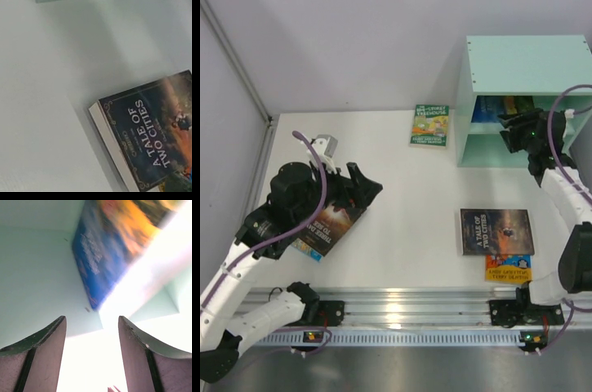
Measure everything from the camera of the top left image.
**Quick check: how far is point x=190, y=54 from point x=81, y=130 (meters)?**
0.316

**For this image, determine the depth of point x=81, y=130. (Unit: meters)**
0.536

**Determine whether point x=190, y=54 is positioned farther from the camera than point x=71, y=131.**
Yes

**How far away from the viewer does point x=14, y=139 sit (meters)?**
0.475

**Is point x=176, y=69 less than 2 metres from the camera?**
Yes

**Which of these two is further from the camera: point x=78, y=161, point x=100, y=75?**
point x=100, y=75

